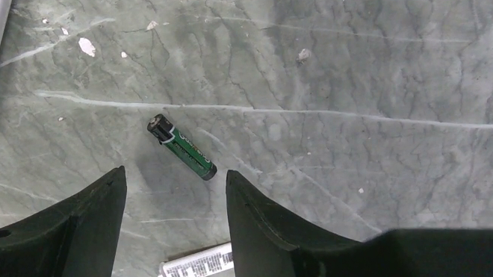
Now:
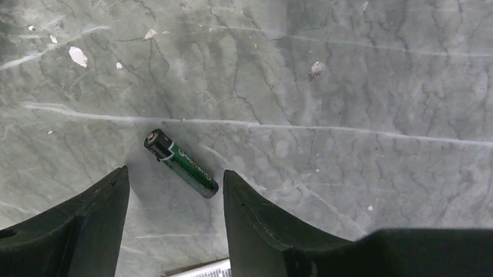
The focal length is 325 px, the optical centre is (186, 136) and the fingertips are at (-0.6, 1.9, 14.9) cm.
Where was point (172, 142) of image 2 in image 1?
[173, 126]
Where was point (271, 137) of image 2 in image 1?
[264, 121]
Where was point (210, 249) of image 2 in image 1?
[210, 233]
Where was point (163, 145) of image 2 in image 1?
[164, 128]
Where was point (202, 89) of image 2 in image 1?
[200, 76]
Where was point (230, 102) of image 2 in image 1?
[225, 88]
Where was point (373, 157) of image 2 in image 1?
[360, 139]
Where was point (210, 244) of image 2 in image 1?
[210, 228]
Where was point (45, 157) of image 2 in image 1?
[55, 142]
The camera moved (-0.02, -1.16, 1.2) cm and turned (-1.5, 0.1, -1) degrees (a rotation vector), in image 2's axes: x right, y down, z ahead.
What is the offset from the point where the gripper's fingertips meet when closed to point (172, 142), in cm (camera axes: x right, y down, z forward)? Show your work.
Same point in image 1: (173, 126)
Lens distortion: small
Without the rotation = (173, 126) rotated by (1.5, -0.1, 1) degrees = (173, 117)
Shift in y = 117 - 142 = -25 px
Pixels from centre = 117 - 136 = -19 px
Depth = (focal length * move down - pixels from centre * move ahead) / shift = (325 * (-1.16) - (-19) * 1.2) / (-25) = (-377 - (-22.8)) / (-25) = -354.2 / (-25) = 14.2 cm
Right of the camera = (x - centre x) * depth / focal length = (172 - 186) * 14.2 / 325 = -0.6 cm
Down from the camera = (y - centre y) * depth / focal length = (142 - 136) * 14.2 / 325 = 0.3 cm
Offset = (right, down, depth) - fingertips = (-0.6, 0.3, 14.2) - (-0.6, 1.9, 14.9) = (0.0, -1.6, -0.7) cm
Would closing now pinch that exact spot? maybe
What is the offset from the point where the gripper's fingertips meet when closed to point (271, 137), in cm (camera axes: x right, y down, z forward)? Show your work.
Same point in image 1: (264, 121)
Lens distortion: small
Without the rotation = (264, 121) rotated by (1.5, -0.1, 1) degrees = (264, 114)
Shift in y = 114 - 137 = -23 px
Pixels from centre = 114 - 136 = -22 px
Depth = (focal length * move down - pixels from centre * move ahead) / shift = (325 * (-1.16) - (-22) * 1.2) / (-23) = (-377 - (-26.4)) / (-23) = -350.6 / (-23) = 15.2 cm
Right of the camera = (x - centre x) * depth / focal length = (271 - 186) * 15.2 / 325 = 4.0 cm
Down from the camera = (y - centre y) * depth / focal length = (137 - 136) * 15.2 / 325 = 0.0 cm
Offset = (right, down, depth) - fingertips = (4.0, 0.0, 15.2) - (-0.6, 1.9, 14.9) = (4.6, -1.9, 0.3) cm
Would closing now pinch that exact spot? no
